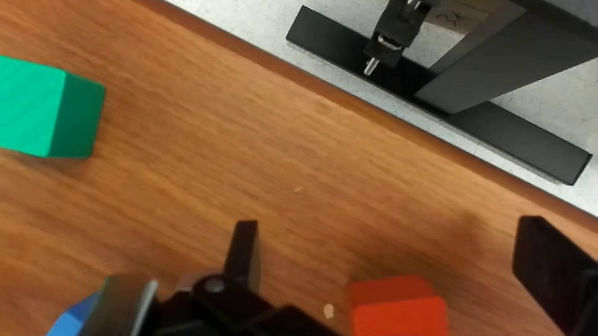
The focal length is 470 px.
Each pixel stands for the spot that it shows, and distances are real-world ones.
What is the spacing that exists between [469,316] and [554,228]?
0.160ft

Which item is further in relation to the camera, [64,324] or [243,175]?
[243,175]

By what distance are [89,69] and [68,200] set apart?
50mm

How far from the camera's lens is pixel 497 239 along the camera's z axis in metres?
0.171

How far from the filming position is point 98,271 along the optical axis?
0.182m

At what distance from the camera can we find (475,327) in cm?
17.2

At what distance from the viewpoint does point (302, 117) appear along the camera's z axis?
176mm

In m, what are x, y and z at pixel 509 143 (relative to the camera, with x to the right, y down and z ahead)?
(0.381, -0.044, 0.849)

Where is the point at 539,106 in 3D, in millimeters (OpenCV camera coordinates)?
(456, -116, 890)

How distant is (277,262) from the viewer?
0.582 feet

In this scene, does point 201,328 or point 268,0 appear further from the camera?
point 268,0

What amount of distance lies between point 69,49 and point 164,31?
0.122ft

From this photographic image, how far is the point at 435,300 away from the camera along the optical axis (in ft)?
0.456

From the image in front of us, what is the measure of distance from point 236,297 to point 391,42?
0.689 ft

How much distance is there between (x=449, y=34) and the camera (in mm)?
894

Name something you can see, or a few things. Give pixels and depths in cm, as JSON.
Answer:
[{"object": "cube", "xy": [402, 314], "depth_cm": 13.9}]

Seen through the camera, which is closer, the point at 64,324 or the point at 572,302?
the point at 572,302

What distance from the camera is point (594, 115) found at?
2.899ft
